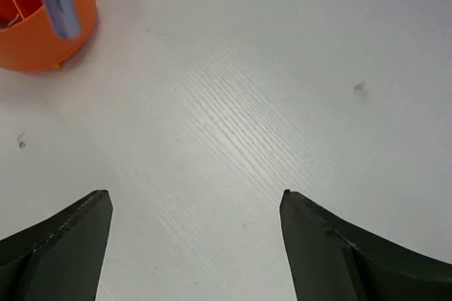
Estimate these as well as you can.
Forward gap along the approach axis between gripper tips and the orange divided tub at (35, 36) in inches? Reply in plain English.
Counting only the direction the gripper points, the orange divided tub at (35, 36) is ahead of the jaw tips by 8.9 inches.
Determine whether the orange divided tub at (35, 36) is positioned to the right of the gripper in the frame. Reply YES or NO.
NO.
